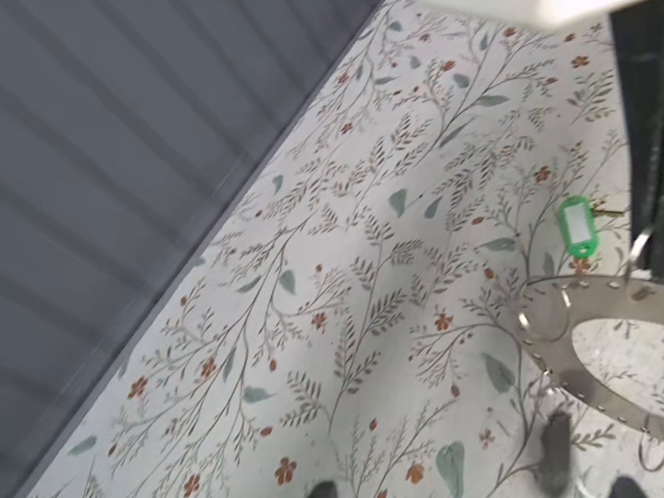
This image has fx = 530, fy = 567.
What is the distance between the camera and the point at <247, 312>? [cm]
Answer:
51.3 centimetres
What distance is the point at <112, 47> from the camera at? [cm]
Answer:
55.5 centimetres
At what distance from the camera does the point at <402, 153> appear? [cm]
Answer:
51.6 centimetres
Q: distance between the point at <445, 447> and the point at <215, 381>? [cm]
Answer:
22.1 centimetres
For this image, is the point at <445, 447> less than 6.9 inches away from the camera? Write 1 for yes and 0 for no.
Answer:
0
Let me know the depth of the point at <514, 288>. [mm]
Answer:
365 millimetres
